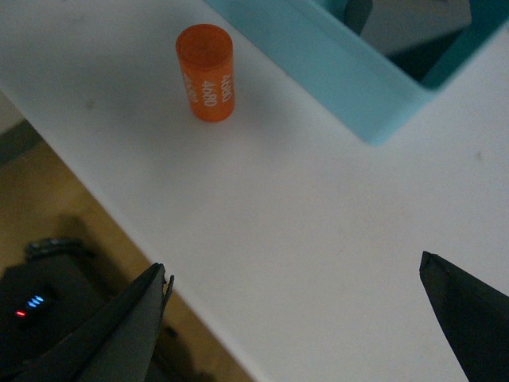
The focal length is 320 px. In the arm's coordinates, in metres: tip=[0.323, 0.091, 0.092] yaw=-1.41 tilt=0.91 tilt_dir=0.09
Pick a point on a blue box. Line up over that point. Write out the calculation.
Blue box: at (303, 35)
Spot straight below the gripper: (243, 300)
Offset right in the picture ≈ 0.041 m
Offset up in the picture ≈ 0.213 m
Picture right, in the arm's axes = (cos(yaw), sin(yaw)) = (cos(-1.41), sin(-1.41)) = (0.160, -0.987)
Picture up, in the arm's axes = (-sin(yaw), cos(yaw)) = (0.987, 0.160)
Move = offset right * picture right + offset up * picture up = 0.041 * (0.160, -0.987) + 0.213 * (0.987, 0.160) = (0.217, -0.006) m
Target = tip + move = (0.323, 0.091) + (0.217, -0.006) = (0.540, 0.085) m
Length of the move = sqrt(0.217^2 + (-0.006)^2) = 0.217 m
Lined up already (within 0.02 m)? 0.217 >= 0.02, so no
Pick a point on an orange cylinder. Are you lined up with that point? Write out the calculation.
Orange cylinder: at (203, 45)
Spot straight below the gripper: (243, 300)
Offset right in the picture ≈ -0.043 m
Offset up in the picture ≈ 0.186 m
Picture right, in the arm's axes = (cos(yaw), sin(yaw)) = (cos(-1.41), sin(-1.41)) = (0.160, -0.987)
Picture up, in the arm's axes = (-sin(yaw), cos(yaw)) = (0.987, 0.160)
Move = offset right * picture right + offset up * picture up = -0.043 * (0.160, -0.987) + 0.186 * (0.987, 0.160) = (0.177, 0.072) m
Target = tip + move = (0.323, 0.091) + (0.177, 0.072) = (0.500, 0.163) m
Length of the move = sqrt(0.177^2 + 0.072^2) = 0.191 m
Lined up (within 0.02 m)? 0.191 >= 0.02, so no
